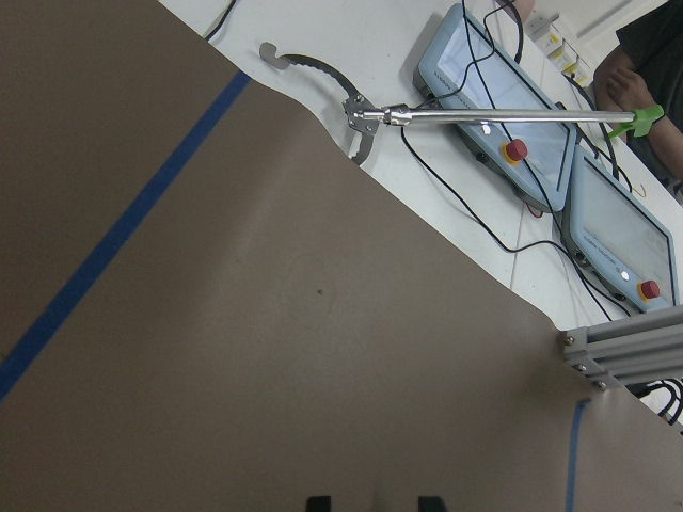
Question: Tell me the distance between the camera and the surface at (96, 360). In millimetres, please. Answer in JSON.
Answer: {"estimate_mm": 236}

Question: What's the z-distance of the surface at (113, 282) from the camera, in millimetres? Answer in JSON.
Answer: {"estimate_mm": 252}

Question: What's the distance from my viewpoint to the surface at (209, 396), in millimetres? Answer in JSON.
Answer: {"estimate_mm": 261}

